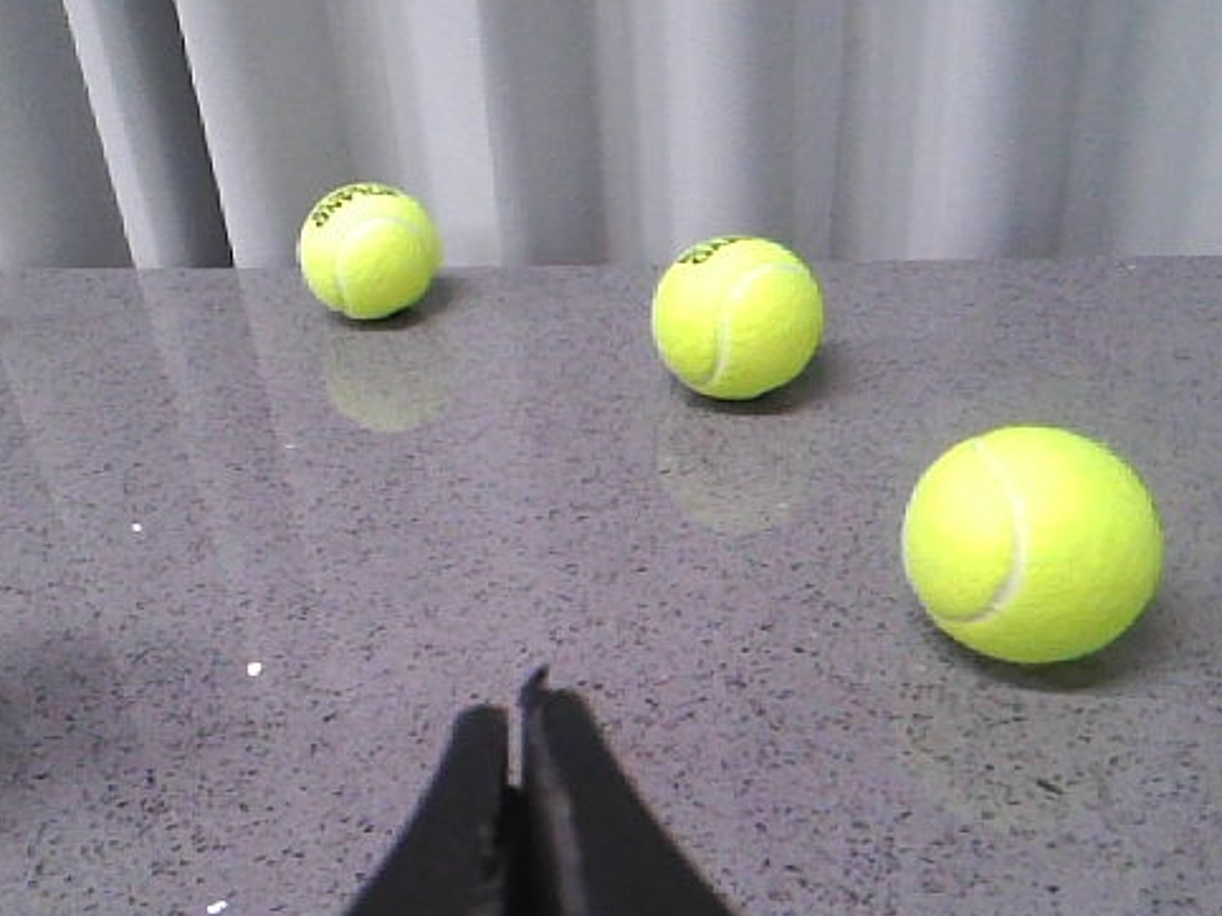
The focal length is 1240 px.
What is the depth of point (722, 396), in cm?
49.2
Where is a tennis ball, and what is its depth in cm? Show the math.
Location: (1033, 550)
Edge pixels: (1032, 426), (1032, 661)
Size in the image = 661 - 426 = 235 px
True size ≈ 6.3 cm
Distance = focal length · true size / size in the image = 1240 · 6.3 / 235 = 33.2 cm
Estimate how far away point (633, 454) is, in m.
0.477
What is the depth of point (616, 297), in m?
0.615
